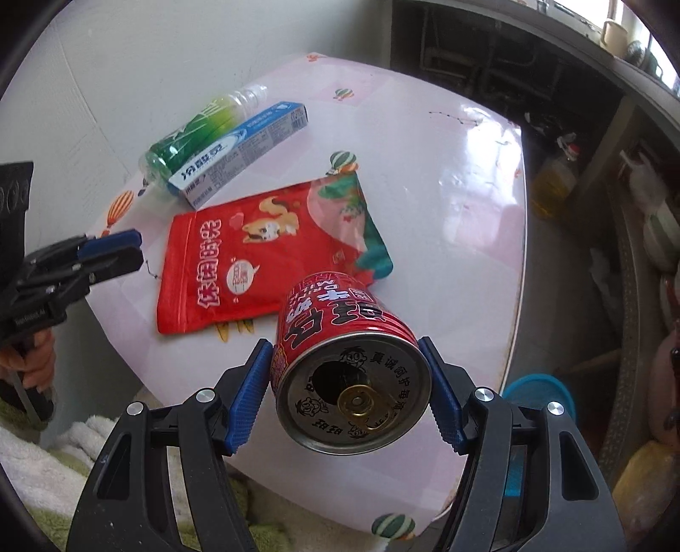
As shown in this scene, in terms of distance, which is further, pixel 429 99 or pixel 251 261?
pixel 429 99

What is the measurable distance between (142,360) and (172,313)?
0.196ft

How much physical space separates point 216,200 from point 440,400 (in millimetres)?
286

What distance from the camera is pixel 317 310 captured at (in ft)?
0.326

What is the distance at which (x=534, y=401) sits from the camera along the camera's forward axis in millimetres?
439

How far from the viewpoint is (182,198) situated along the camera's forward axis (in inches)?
9.39

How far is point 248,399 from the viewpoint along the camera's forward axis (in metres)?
0.080

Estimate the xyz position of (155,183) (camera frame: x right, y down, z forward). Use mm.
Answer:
(-260, -130, 266)

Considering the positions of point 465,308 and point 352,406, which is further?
point 465,308

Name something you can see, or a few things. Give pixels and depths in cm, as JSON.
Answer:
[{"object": "red can", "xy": [349, 365], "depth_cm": 8.5}]

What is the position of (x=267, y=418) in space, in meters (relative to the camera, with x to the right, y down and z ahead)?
(-0.056, 0.097, 0.158)

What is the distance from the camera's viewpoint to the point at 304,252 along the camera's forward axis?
21.5 centimetres

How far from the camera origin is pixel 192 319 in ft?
0.619

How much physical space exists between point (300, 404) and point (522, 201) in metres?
0.307

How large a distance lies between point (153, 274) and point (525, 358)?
843mm

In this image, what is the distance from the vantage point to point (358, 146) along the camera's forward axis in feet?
0.950

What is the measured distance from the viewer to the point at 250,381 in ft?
0.278

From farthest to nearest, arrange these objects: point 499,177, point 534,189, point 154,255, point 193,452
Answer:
point 534,189
point 499,177
point 154,255
point 193,452
